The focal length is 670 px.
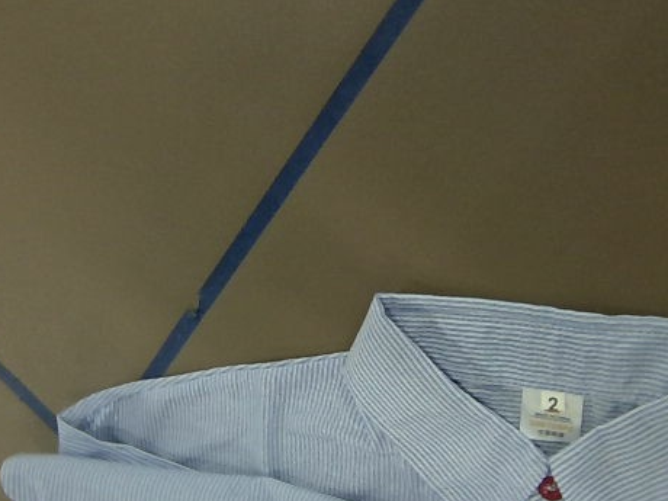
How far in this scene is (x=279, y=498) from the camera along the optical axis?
322mm

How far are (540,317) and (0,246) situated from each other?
303mm

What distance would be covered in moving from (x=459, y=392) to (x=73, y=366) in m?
0.22

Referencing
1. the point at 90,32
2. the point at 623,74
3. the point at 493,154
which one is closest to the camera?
the point at 623,74

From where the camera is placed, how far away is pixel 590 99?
266 mm

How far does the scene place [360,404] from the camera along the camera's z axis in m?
0.31

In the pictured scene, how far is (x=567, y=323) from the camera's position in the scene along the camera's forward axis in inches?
10.85

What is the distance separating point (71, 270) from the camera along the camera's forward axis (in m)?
0.37

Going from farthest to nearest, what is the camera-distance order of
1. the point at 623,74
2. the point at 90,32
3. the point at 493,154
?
the point at 90,32, the point at 493,154, the point at 623,74

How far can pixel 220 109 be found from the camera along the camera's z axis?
0.33 m

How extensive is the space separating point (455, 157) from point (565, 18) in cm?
6.8

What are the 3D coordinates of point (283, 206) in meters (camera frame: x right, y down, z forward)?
(-0.024, -0.021, 0.322)

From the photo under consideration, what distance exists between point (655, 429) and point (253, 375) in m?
0.18

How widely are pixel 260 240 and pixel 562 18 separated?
0.17 meters

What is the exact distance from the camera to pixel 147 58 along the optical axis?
33.8 centimetres

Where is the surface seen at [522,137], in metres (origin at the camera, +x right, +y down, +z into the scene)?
(0.078, -0.047, 0.278)

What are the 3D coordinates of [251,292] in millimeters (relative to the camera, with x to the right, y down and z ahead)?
(-41, 21, 333)

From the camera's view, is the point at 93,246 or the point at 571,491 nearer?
the point at 571,491

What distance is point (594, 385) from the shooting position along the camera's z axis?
0.28 m

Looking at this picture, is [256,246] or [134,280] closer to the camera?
[256,246]

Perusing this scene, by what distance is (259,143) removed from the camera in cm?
32.2

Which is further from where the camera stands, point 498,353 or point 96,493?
point 96,493

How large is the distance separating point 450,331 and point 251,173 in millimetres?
120
